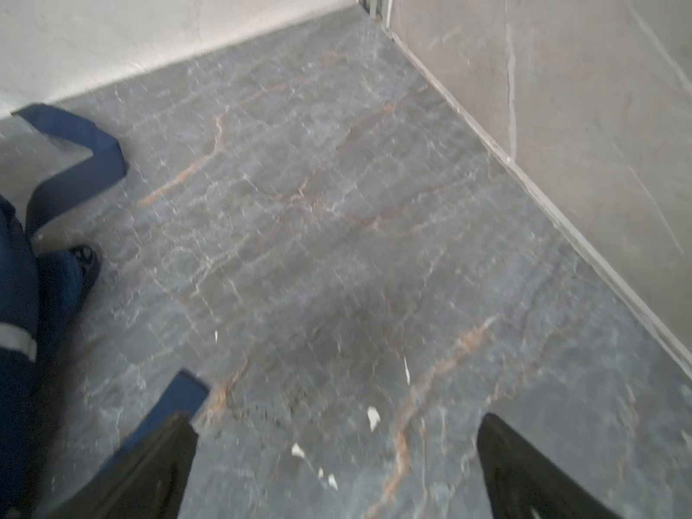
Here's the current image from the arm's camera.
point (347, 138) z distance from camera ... 0.27 m
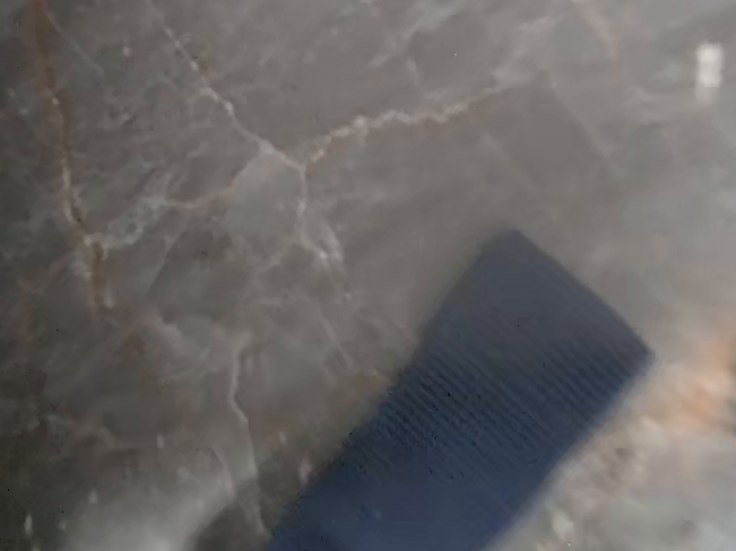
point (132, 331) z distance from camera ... 0.11 m
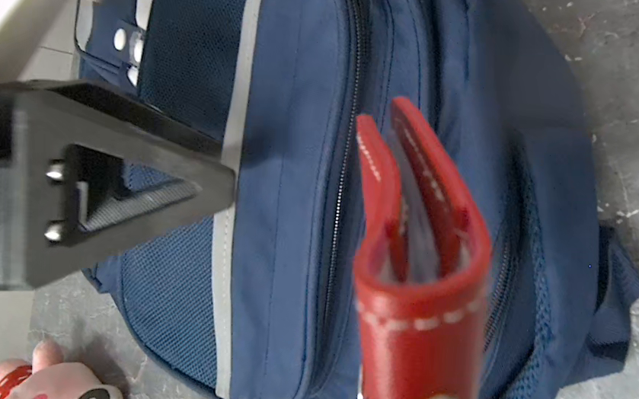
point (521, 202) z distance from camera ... 0.21 m
